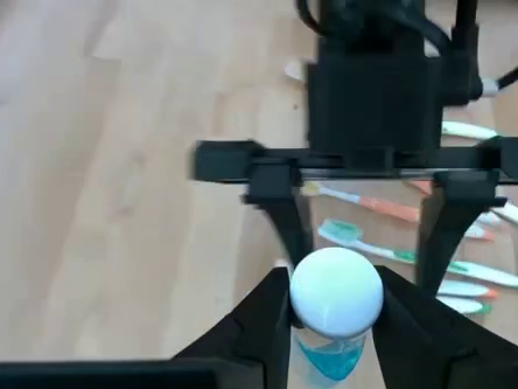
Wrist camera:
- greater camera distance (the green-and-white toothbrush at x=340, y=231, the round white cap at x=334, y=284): green-and-white toothbrush
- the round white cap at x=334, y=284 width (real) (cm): 2.2
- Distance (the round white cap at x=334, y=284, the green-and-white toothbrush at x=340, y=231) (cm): 22.2
